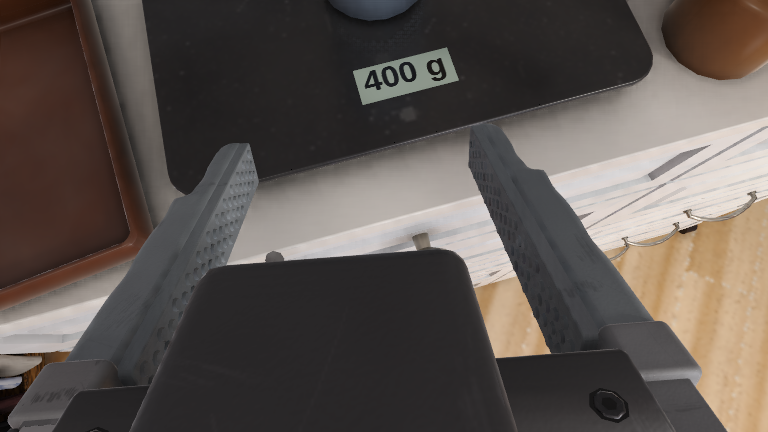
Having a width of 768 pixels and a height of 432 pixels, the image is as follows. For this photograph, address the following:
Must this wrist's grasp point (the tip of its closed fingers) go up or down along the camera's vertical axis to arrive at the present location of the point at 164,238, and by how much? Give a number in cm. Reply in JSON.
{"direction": "down", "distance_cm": 2.9}

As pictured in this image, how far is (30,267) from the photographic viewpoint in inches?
10.30

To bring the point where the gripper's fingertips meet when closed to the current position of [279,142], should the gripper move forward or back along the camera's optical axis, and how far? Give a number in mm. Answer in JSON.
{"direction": "forward", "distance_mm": 91}

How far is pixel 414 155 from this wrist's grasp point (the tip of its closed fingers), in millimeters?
117

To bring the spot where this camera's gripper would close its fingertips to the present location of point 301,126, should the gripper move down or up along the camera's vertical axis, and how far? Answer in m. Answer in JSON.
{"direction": "up", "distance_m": 0.029}

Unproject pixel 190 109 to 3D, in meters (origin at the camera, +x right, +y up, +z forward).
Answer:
(-0.116, 0.064, 0.265)

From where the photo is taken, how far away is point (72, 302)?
26.0 centimetres

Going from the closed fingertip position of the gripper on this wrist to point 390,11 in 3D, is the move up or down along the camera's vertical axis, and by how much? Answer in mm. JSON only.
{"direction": "up", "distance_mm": 102}

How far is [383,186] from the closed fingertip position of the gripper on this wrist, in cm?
10.8

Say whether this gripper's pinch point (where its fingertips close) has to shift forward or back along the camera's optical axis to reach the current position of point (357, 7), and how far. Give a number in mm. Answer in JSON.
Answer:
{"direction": "forward", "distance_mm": 100}

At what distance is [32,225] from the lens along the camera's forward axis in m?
0.269

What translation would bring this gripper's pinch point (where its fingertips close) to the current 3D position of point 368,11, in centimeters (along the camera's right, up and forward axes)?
(-0.1, 10.1, 10.1)

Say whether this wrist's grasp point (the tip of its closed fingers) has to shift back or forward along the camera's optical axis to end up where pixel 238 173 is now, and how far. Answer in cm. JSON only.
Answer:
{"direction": "back", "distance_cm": 2.2}

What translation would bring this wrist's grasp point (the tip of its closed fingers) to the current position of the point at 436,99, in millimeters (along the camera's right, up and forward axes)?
(40, 46, 96)

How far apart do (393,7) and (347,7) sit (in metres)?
0.028

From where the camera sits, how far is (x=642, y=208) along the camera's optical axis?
62.3cm

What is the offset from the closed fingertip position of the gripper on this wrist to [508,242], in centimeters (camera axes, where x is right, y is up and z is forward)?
(4.3, -3.1, -4.4)

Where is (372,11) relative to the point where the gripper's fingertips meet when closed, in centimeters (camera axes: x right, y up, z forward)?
(0.1, 10.1, 10.1)
